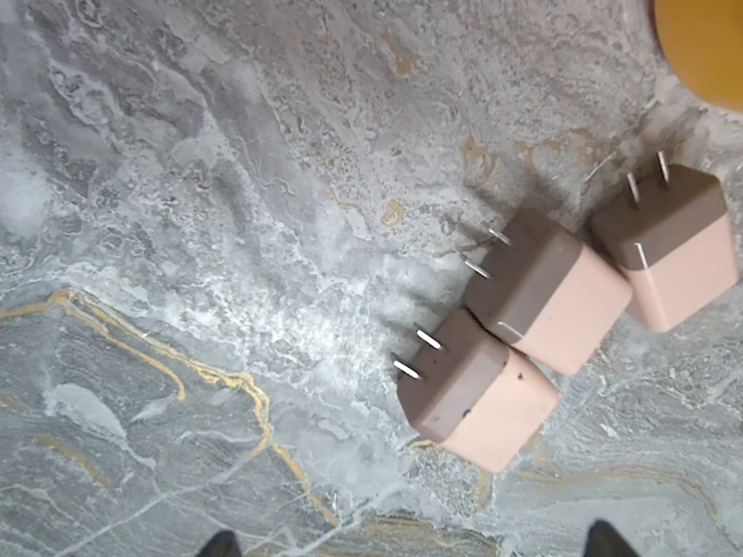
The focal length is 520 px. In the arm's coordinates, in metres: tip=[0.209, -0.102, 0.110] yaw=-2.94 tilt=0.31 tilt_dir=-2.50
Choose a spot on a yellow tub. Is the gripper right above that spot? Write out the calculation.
Yellow tub: at (719, 3)
Where the gripper would land: (335, 315)
Offset right in the picture ≈ 0.104 m
Offset up in the picture ≈ 0.093 m
Picture right, in the arm's axes = (cos(yaw), sin(yaw)) = (cos(-2.94), sin(-2.94)) = (-0.980, -0.200)
Picture up, in the arm's axes = (-sin(yaw), cos(yaw)) = (0.200, -0.980)
Move = offset right · picture right + offset up · picture up = 0.104 · (-0.980, -0.200) + 0.093 · (0.200, -0.980) = (-0.083, -0.112) m
Target = tip + move = (0.209, -0.102) + (-0.083, -0.112) = (0.126, -0.214) m
Distance to move = √((-0.083)² + (-0.112)²) = 0.139 m
Lined up (within 0.02 m)? 0.139 ≥ 0.02, so no
